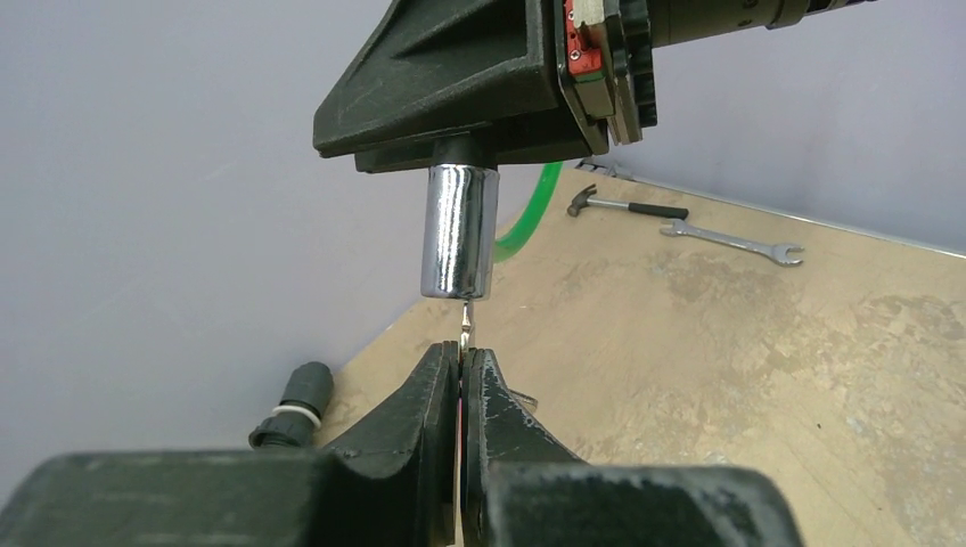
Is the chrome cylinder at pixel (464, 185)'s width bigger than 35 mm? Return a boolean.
False

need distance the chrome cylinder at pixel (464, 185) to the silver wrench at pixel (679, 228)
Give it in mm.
I get 571 mm.

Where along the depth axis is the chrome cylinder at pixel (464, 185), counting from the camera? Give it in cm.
Looks like 14.2 cm.

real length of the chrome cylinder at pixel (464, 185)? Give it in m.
Probably 0.038 m.

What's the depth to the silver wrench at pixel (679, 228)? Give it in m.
Roughly 0.649 m from the viewpoint.

